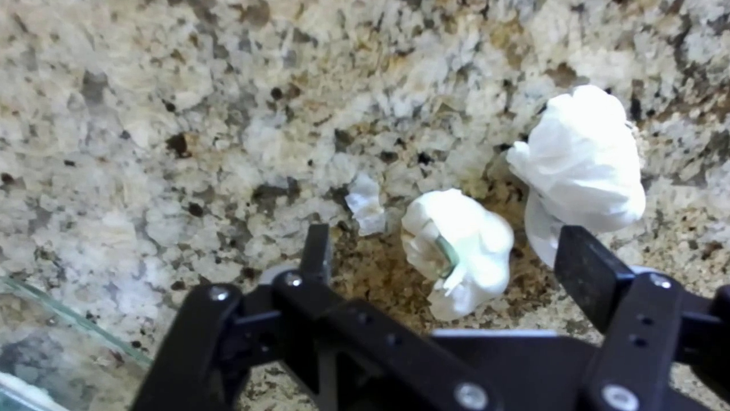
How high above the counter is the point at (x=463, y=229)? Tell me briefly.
Its height is 1.3 inches.
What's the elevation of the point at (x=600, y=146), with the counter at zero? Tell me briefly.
Its height is 1.5 inches.
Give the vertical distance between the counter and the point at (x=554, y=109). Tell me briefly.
It's 0.9 inches up.
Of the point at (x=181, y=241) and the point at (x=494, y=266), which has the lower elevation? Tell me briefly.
It's the point at (x=181, y=241).
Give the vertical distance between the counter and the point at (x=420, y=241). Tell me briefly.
Its height is 1.3 inches.
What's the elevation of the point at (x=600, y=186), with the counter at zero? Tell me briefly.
It's 1.6 inches up.
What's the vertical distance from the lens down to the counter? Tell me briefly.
The camera is at 6.8 inches.
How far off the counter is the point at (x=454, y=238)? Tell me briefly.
Its height is 1.4 inches.
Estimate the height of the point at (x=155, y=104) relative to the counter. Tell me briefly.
Its height is 0.0 inches.
